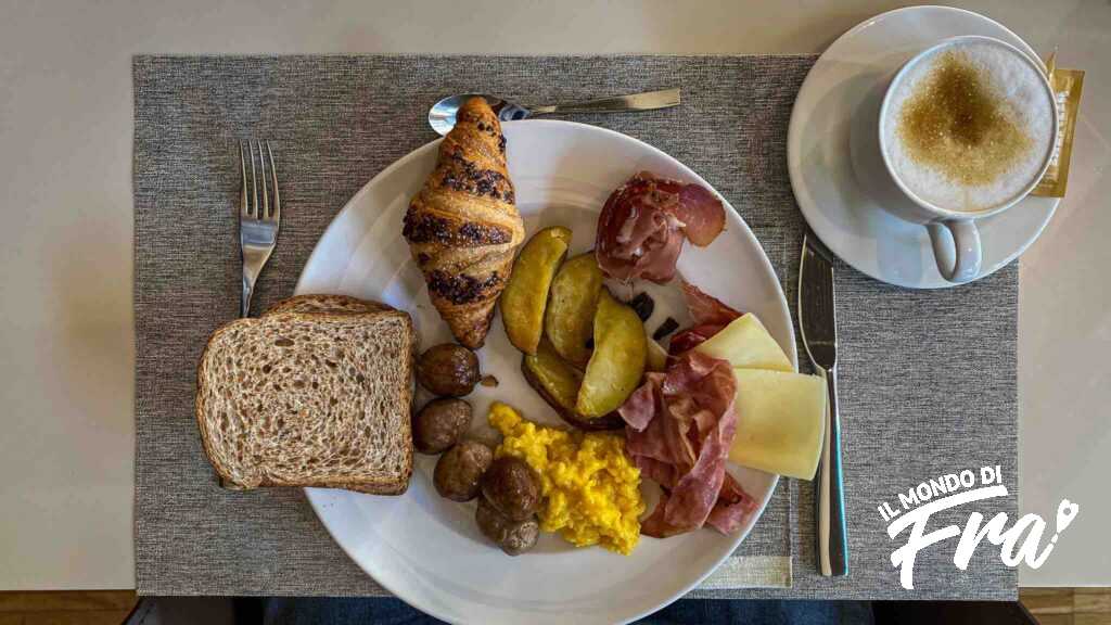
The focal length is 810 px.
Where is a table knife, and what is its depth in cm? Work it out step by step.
Pixel: (826, 367)
Edges: (813, 233), (835, 574)
Apparent size = sqrt((835 - 813)^2 + (574 - 233)^2) = 342 px
Physical size ≈ 18.9 cm
Distance from the camera = focal length * physical size / apparent size = 810 * 18.9 / 342 = 44.8 cm
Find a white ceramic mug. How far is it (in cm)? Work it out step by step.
Pixel: (932, 216)
Edges: (947, 278), (957, 38)
Apparent size = sqrt((957 - 947)^2 + (278 - 38)^2) = 240 px
Physical size ≈ 11.7 cm
Distance from the camera = focal length * physical size / apparent size = 810 * 11.7 / 240 = 39.5 cm
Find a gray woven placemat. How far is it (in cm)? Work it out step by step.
Pixel: (373, 123)
Edges: (140, 242), (1013, 383)
Apparent size = sqrt((1013 - 140)^2 + (383 - 242)^2) = 884 px
Physical size ≈ 49.3 cm
Distance from the camera = focal length * physical size / apparent size = 810 * 49.3 / 884 = 45.2 cm
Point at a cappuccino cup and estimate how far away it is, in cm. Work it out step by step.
Pixel: (965, 140)
Edges: (940, 271), (986, 38)
Apparent size = sqrt((986 - 940)^2 + (271 - 38)^2) = 237 px
Physical size ≈ 11.4 cm
Distance from the camera = focal length * physical size / apparent size = 810 * 11.4 / 237 = 39.0 cm
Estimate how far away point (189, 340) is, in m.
0.45
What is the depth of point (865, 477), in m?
0.46
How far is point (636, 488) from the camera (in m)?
0.42
